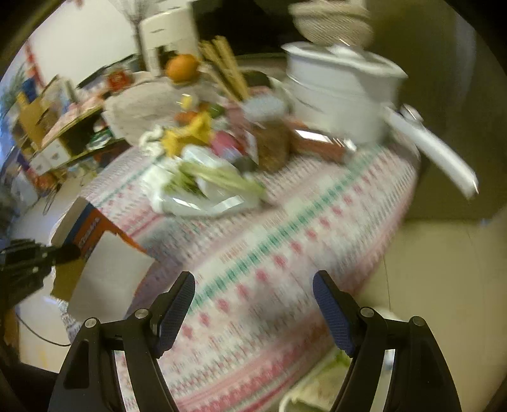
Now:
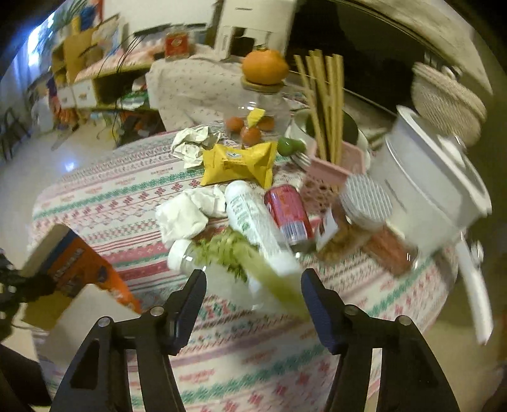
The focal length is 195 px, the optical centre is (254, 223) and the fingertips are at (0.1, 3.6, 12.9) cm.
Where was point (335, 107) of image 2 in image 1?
[232, 70]
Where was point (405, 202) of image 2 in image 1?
[319, 106]
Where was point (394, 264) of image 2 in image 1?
[330, 153]
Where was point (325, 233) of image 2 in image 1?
[252, 147]
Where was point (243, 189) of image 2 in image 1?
[191, 147]
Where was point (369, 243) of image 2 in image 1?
[296, 143]
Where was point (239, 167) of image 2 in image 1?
[188, 138]
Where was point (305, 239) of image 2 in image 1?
[241, 157]
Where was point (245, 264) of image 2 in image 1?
[192, 172]
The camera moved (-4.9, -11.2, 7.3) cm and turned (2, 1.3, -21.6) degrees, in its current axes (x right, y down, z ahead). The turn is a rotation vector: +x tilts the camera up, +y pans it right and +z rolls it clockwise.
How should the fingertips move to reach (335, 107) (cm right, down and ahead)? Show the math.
Match in image 1: (232, 70)
Lens distortion: too large to triangulate
Estimated depth: about 20.5 cm
Right of the camera: about 10.5 cm
Down from the camera: about -15.1 cm
From the fingertips = (right, down, depth) - fingertips = (10.5, -15.1, 20.5) - (0.1, 3.6, 12.9) = (10.4, -18.7, 7.6) cm
Would the fingertips close on that exact spot? no
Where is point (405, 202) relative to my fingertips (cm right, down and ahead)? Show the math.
Match in image 1: (319, 106)
Lens distortion: too large to triangulate
Estimated depth: about 21.9 cm
Right of the camera: about 21.7 cm
Down from the camera: about -3.0 cm
From the fingertips = (right, down, depth) - fingertips = (21.7, -3.0, 21.9) - (0.1, 3.6, 12.9) = (21.6, -6.6, 9.0) cm
Would the fingertips close on that exact spot? no
